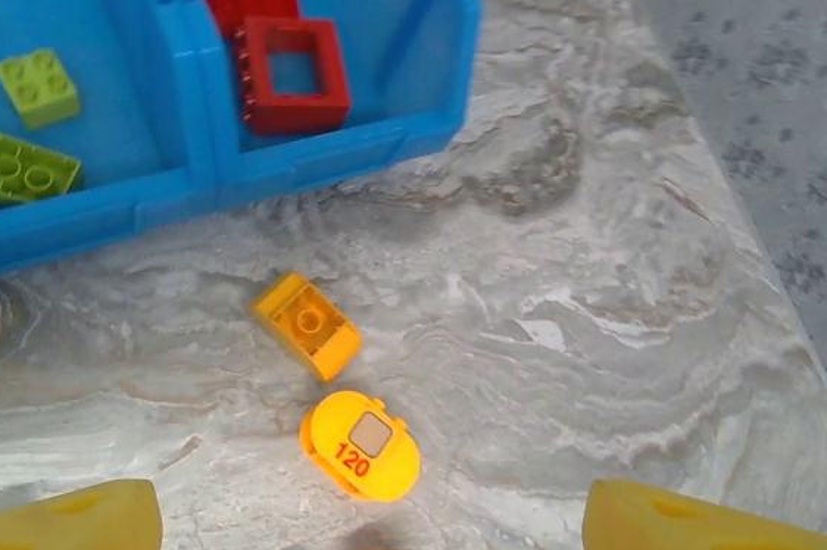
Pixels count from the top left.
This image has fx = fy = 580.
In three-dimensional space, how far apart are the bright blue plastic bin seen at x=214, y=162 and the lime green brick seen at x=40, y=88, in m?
approx. 0.117 metres
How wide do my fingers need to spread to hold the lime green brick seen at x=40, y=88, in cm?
approx. 3.3 centimetres
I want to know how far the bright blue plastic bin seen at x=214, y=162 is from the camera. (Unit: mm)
approx. 281 millimetres
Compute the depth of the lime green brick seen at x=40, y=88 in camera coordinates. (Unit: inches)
approx. 12.2 inches
